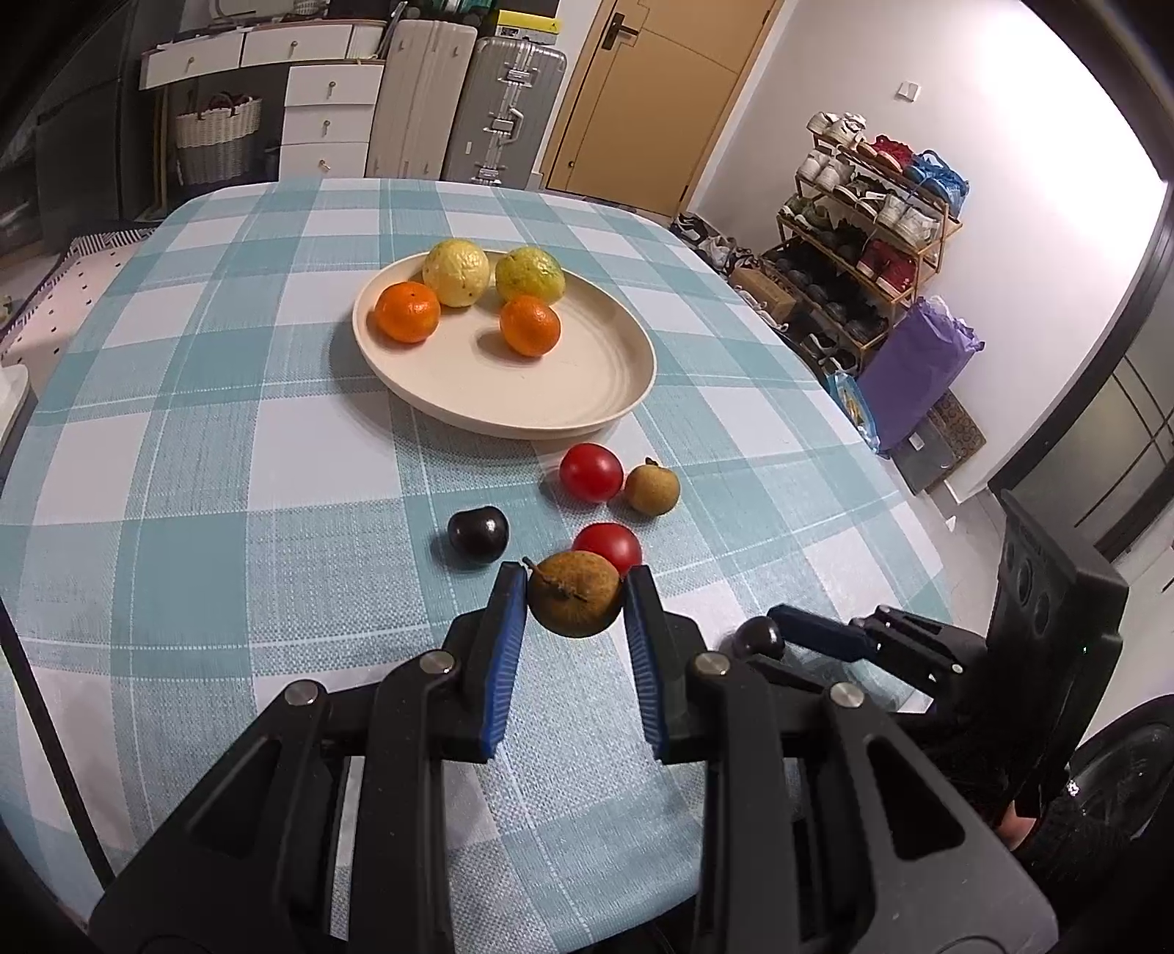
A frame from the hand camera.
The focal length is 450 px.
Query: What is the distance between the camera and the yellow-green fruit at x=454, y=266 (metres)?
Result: 0.310 metres
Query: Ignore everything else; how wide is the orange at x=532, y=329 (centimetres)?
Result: 4.6 centimetres
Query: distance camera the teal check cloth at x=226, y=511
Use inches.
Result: 7.2 inches
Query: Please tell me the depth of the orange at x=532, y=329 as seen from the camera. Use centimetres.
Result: 31.1 centimetres
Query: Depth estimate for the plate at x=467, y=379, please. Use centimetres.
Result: 29.8 centimetres
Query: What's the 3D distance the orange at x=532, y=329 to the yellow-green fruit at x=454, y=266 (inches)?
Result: 3.2 inches
